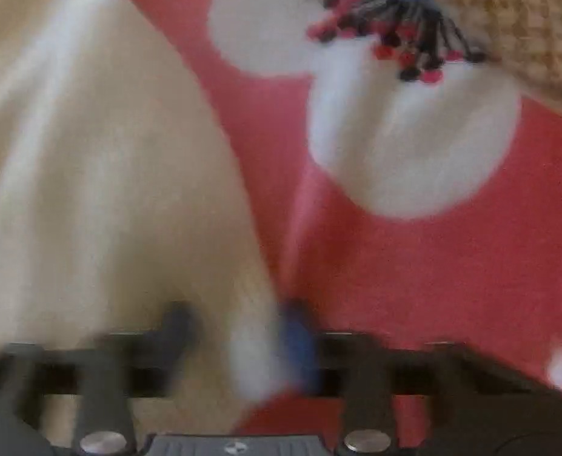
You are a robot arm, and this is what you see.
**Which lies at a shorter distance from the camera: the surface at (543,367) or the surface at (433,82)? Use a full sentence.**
Checking the surface at (543,367) against the surface at (433,82), the one with less depth is the surface at (543,367).

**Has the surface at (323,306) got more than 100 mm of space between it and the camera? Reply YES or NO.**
YES

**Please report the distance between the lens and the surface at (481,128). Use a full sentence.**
The z-distance from the camera to the surface at (481,128) is 169 mm.

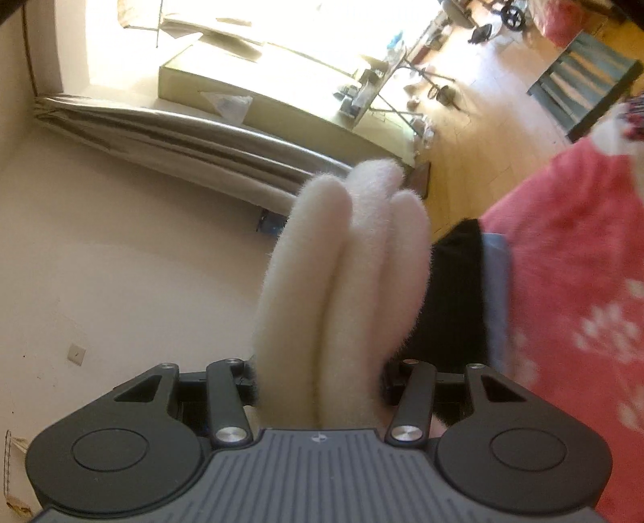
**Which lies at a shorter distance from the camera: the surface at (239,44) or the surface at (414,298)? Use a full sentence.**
Checking the surface at (239,44) against the surface at (414,298), the one with less depth is the surface at (414,298).

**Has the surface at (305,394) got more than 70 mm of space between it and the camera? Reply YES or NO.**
YES

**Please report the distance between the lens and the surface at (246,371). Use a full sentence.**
The z-distance from the camera to the surface at (246,371) is 93 mm.

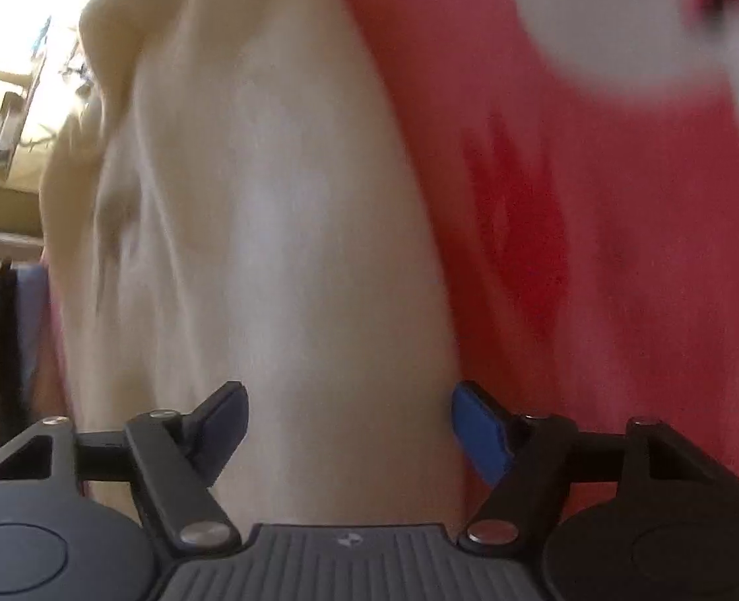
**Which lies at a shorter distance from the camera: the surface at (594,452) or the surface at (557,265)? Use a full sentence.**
Checking the surface at (594,452) against the surface at (557,265), the one with less depth is the surface at (594,452).

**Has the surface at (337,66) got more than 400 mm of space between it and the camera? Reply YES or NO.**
NO

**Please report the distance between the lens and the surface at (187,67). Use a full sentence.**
The z-distance from the camera to the surface at (187,67) is 214 mm.

